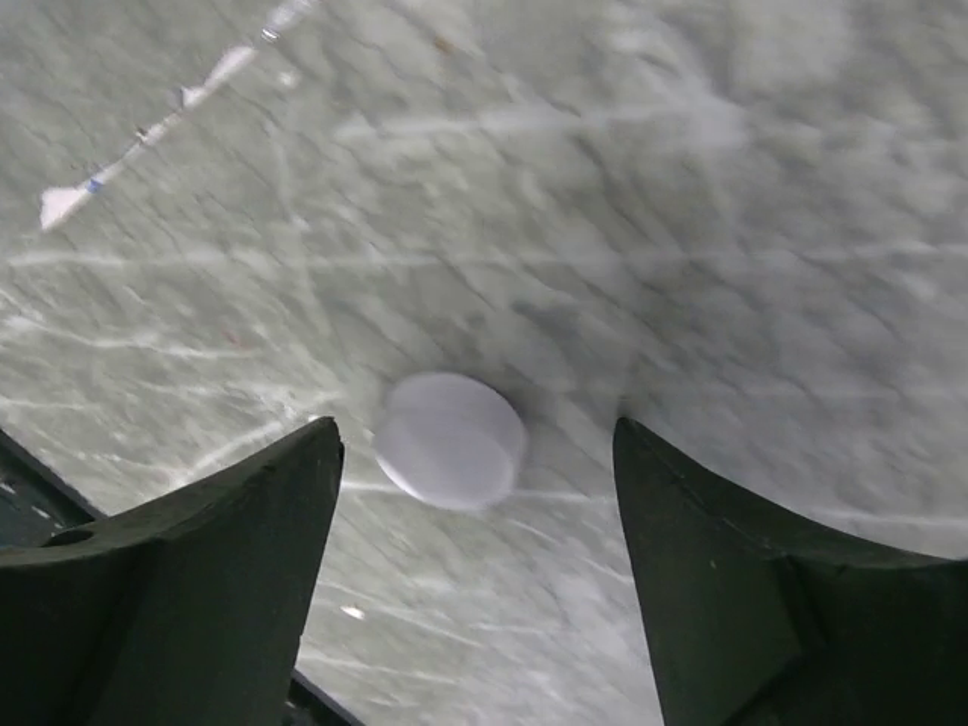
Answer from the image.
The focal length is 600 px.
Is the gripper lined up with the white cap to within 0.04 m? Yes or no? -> yes
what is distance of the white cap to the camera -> 0.168 m
